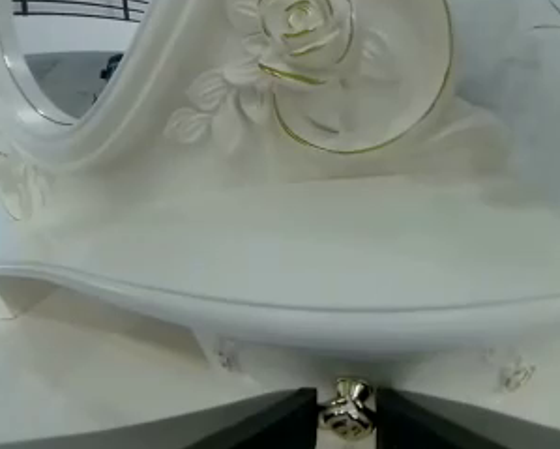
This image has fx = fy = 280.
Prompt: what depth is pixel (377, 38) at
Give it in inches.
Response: 5.4 in from the camera.

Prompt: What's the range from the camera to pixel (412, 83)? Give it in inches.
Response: Around 5.5 in.

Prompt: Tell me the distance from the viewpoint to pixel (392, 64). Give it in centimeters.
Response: That's 14.1 cm.

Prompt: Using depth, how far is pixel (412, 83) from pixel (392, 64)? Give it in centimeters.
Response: Approximately 1.6 cm.

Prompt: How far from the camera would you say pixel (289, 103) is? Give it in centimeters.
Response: About 17.4 cm.

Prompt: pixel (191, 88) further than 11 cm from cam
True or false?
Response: True.

